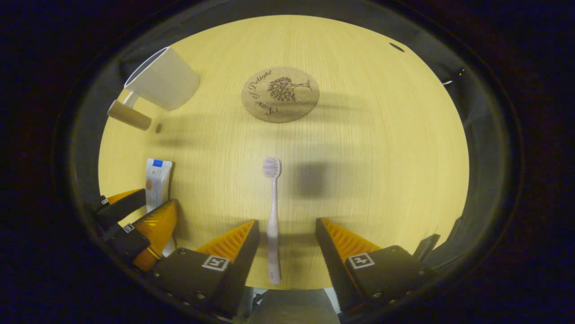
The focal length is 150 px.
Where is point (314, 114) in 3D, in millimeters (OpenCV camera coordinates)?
(35, -79, 151)

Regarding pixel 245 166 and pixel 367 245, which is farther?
pixel 245 166

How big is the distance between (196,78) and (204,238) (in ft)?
0.83

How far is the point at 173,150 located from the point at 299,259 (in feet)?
0.74

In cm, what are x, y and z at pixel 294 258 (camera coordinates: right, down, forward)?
(1.4, 11.0, 14.9)

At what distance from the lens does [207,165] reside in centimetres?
15.3

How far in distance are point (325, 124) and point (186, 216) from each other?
21.1cm

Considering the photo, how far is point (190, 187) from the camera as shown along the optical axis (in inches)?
6.05

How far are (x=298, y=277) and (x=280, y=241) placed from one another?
2.81 inches

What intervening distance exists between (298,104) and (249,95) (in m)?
0.06

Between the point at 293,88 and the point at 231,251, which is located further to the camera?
the point at 293,88

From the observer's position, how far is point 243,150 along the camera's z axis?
0.499 ft

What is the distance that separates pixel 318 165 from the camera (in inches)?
5.89

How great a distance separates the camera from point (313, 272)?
0.15 meters

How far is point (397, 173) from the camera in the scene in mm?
147

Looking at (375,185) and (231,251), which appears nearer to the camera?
(231,251)

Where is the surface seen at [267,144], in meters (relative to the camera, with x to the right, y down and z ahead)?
(-0.017, -0.038, 0.151)

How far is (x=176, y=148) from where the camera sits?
0.15 meters

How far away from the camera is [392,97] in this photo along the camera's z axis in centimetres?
14.7

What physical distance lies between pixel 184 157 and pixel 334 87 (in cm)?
21.6

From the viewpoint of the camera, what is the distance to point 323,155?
0.15 meters
